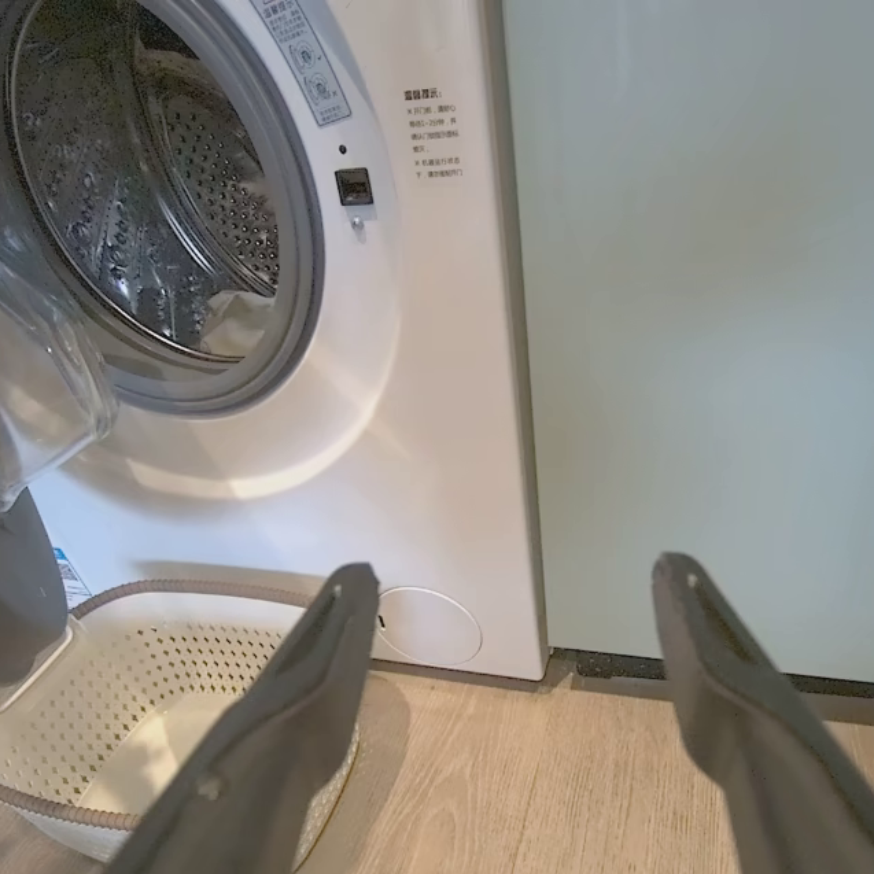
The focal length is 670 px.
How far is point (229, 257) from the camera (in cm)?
76.2
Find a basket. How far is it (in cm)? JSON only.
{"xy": [163, 672], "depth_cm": 68.5}
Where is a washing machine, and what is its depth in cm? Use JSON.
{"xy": [452, 413], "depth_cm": 48.7}
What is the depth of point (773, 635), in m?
0.551
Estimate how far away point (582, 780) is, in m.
0.595
